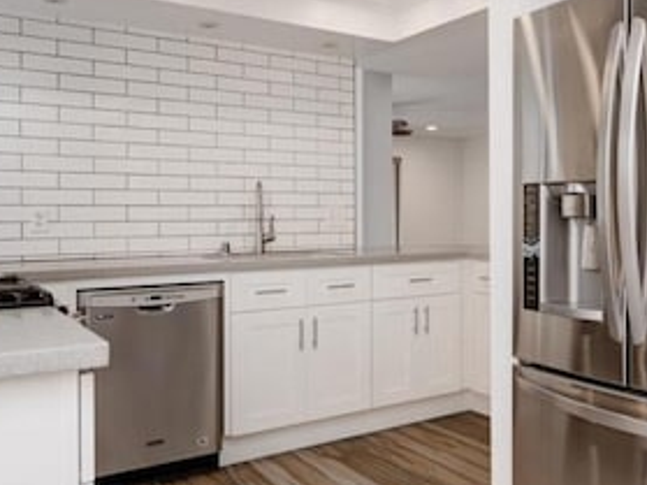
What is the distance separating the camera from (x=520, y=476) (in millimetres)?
2129

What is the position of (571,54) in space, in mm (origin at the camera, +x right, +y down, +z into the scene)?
(713, -538, 1897)

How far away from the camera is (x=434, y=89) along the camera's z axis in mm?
5636

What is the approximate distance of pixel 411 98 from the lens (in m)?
6.03

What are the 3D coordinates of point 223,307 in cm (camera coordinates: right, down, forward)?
(-45, 30, 335)

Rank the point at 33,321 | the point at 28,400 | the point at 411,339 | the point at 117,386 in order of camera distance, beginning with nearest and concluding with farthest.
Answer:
the point at 28,400 < the point at 33,321 < the point at 117,386 < the point at 411,339

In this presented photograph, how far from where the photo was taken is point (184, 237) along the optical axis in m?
4.07

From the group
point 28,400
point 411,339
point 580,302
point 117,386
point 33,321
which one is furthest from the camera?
point 411,339

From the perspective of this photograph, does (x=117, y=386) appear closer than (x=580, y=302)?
No

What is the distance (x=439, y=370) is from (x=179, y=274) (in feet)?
5.29

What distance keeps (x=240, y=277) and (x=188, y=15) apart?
1396mm

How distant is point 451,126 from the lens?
8.23 m

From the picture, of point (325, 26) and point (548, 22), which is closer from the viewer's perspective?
point (548, 22)

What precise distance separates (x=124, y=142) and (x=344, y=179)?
1411 millimetres

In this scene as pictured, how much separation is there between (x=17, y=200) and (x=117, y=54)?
3.00ft

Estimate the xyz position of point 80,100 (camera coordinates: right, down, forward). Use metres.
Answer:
(-1.23, -0.74, 3.77)

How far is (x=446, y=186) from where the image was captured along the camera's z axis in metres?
9.68

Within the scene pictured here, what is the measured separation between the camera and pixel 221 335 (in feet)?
11.0

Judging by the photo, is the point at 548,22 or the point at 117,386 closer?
the point at 548,22

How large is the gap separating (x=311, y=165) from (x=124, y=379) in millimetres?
1885

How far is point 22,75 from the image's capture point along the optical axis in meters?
3.64

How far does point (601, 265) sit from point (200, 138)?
9.12 ft

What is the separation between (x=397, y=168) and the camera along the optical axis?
9.14 meters
